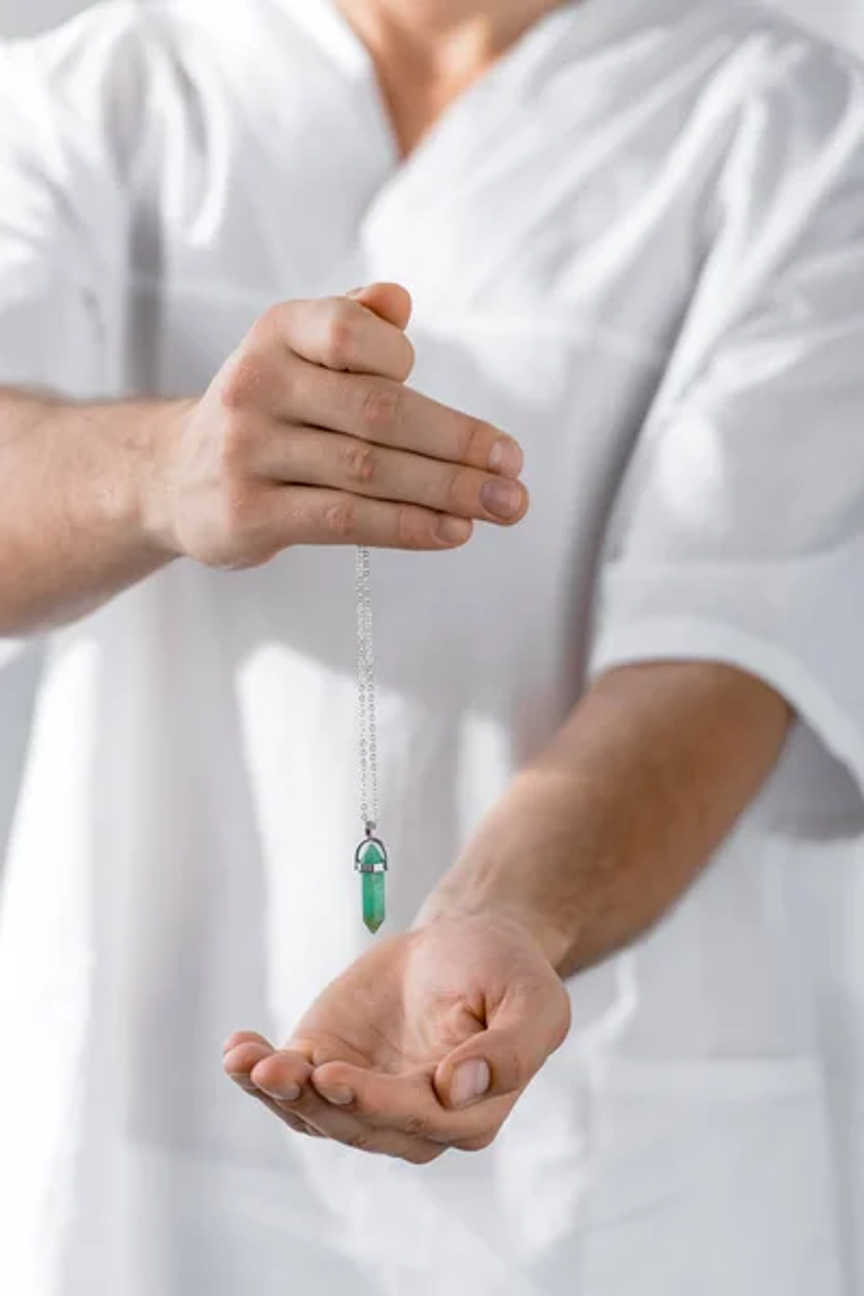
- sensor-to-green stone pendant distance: 1.15 metres
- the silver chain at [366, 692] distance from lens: 1.28 metres
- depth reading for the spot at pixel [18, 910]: 1.32 metres
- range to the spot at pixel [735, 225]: 1.29 metres
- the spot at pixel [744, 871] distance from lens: 1.33 metres
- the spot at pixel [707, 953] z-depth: 1.31 metres
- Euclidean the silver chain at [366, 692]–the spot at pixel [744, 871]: 0.21 metres
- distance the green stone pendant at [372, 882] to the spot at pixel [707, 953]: 0.23 metres
